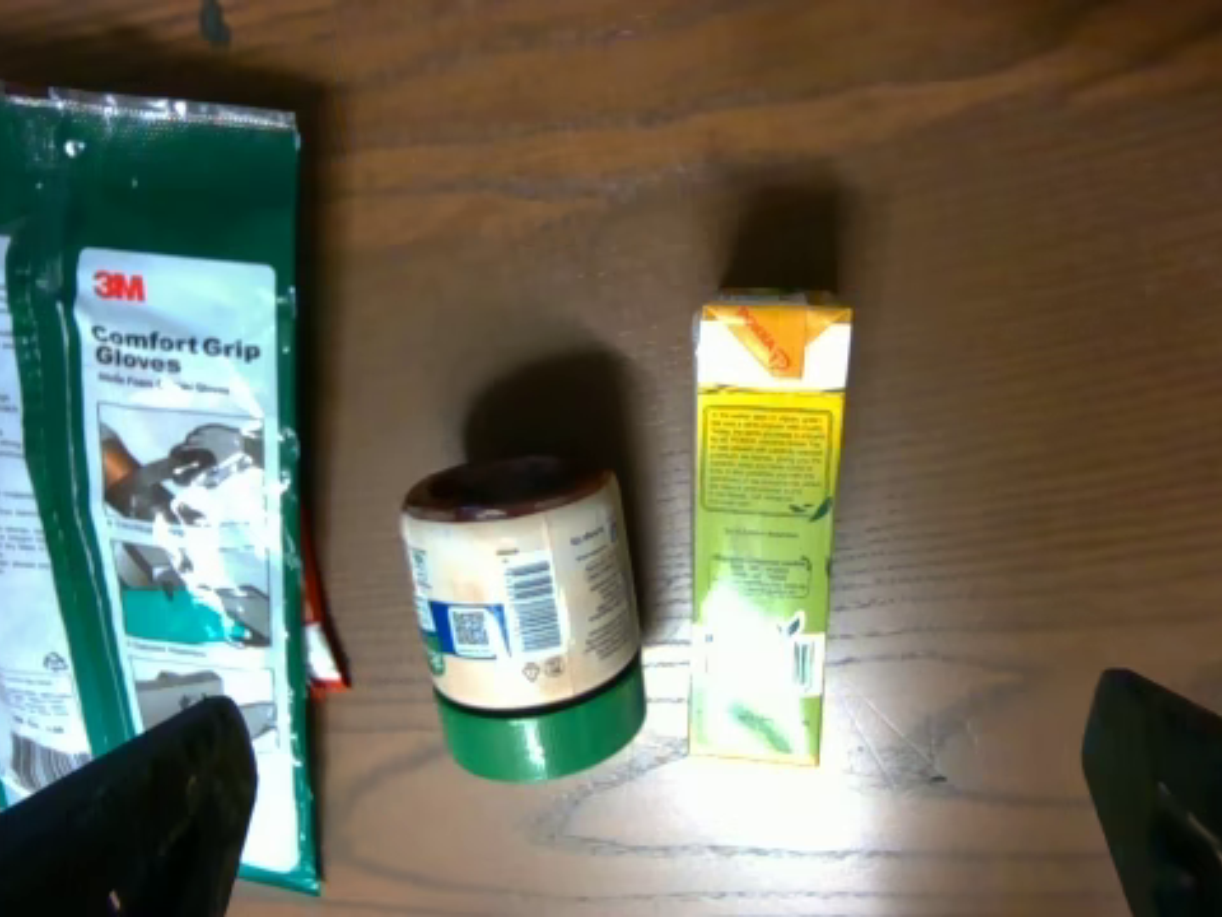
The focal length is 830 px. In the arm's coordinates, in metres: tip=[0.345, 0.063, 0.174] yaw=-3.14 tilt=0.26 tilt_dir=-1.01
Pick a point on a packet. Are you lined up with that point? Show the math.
Packet: pixel (82, 215)
Spot straight below the gripper: (720, 488)
Offset right in the image ≈ -0.193 m
Offset up in the image ≈ 0.072 m
Image right, in the arm's axes = (cos(yaw), sin(yaw)) = (cos(-3.14), sin(-3.14)) = (-1.000, -0.002)
Image up, in the arm's axes = (-sin(yaw), cos(yaw)) = (0.002, -1.000)
Move = offset right × image right + offset up × image up = -0.193 × (-1.000, -0.002) + 0.072 × (0.002, -1.000) = (0.193, -0.072) m
Goal = tip + move = (0.345, 0.063) + (0.193, -0.072) = (0.538, -0.009) m
Length of the move = √(0.193² + (-0.072)²) = 0.206 m
Lined up (within 0.02 m)? 0.206 ≥ 0.02, so no
